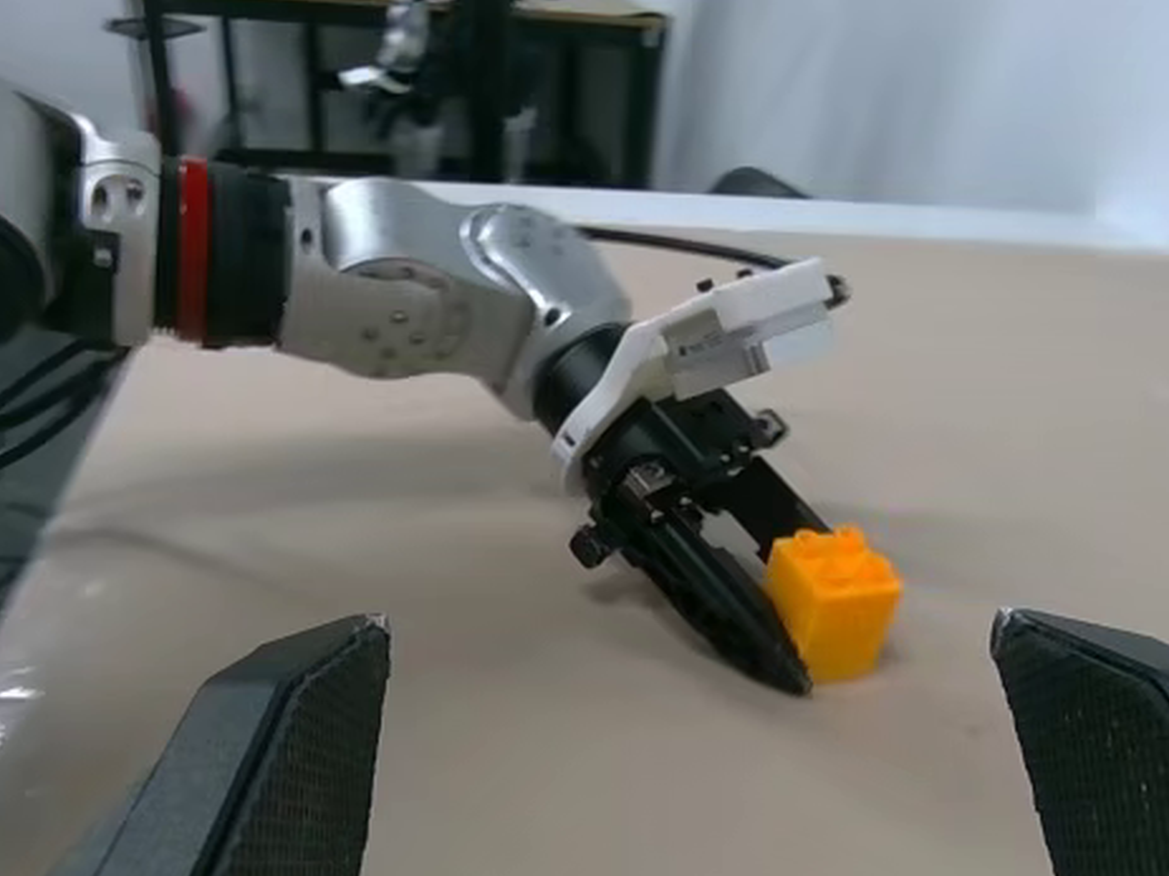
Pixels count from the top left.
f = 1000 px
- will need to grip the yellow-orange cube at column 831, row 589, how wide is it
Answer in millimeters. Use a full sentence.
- A grasp on the yellow-orange cube at column 831, row 589 requires a jaw opening of about 39 mm.
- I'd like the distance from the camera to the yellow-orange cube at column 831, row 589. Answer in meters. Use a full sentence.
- The range from the camera to the yellow-orange cube at column 831, row 589 is 0.32 m.
